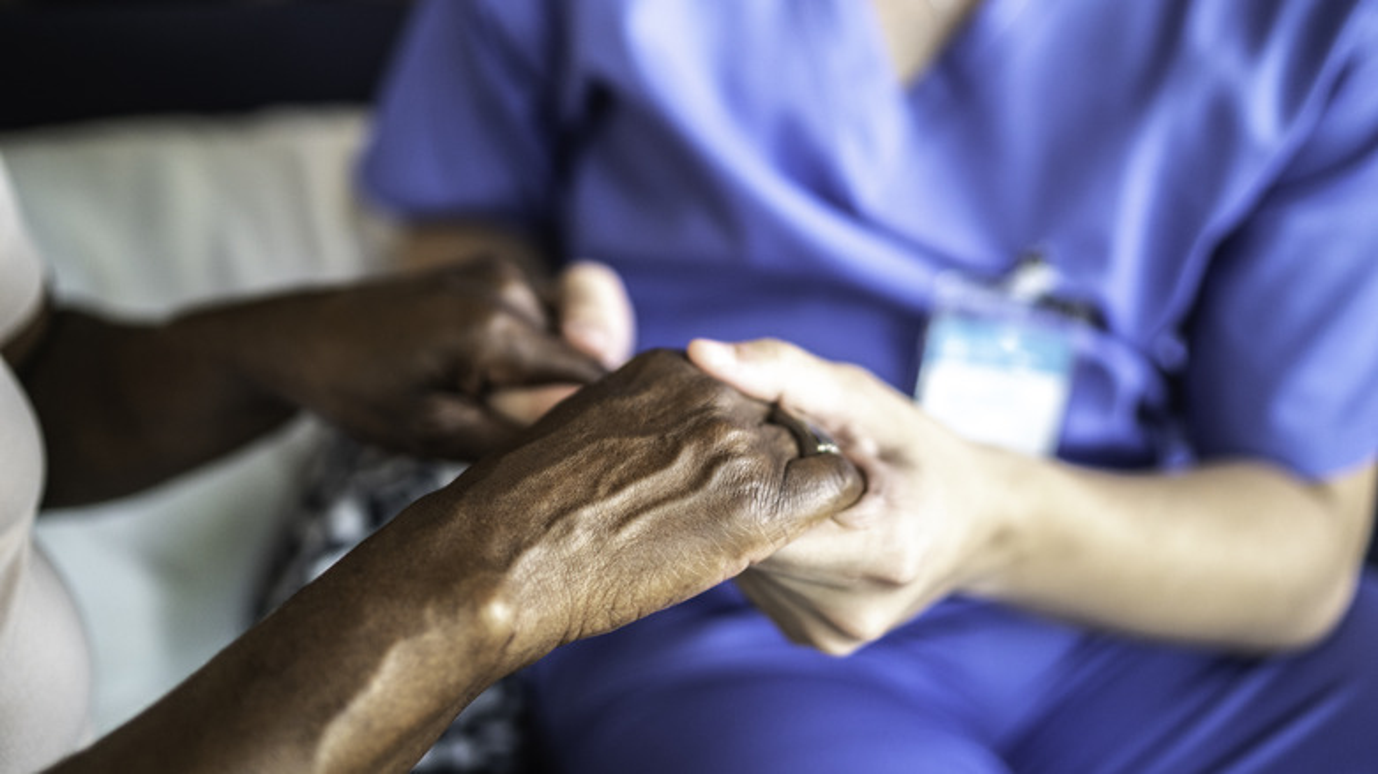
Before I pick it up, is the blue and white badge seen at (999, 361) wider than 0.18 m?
No.
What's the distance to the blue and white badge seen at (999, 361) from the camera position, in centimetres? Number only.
73.8
